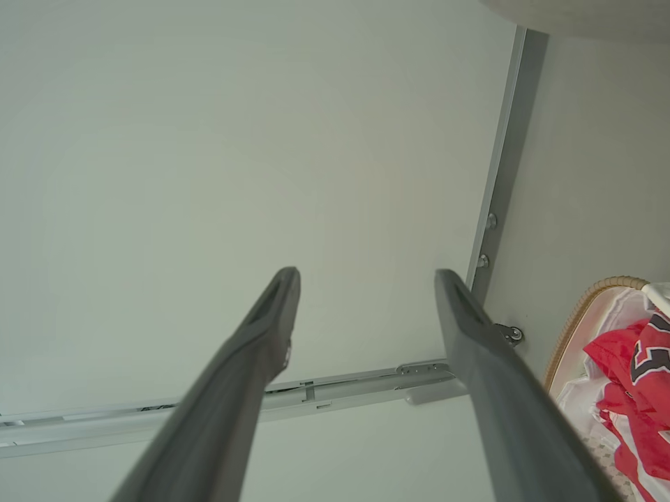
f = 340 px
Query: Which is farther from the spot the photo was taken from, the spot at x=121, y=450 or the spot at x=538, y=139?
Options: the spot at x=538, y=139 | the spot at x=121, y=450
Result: the spot at x=121, y=450
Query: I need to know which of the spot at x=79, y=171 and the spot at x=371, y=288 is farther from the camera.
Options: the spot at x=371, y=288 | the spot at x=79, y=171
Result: the spot at x=371, y=288
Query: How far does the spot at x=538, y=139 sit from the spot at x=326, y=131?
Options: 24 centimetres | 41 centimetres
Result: 41 centimetres
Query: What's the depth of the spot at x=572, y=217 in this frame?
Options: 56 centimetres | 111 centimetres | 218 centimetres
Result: 56 centimetres
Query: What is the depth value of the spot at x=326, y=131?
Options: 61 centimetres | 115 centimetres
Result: 61 centimetres
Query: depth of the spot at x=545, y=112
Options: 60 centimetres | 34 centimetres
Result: 60 centimetres
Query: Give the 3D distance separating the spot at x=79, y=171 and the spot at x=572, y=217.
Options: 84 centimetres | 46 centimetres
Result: 84 centimetres
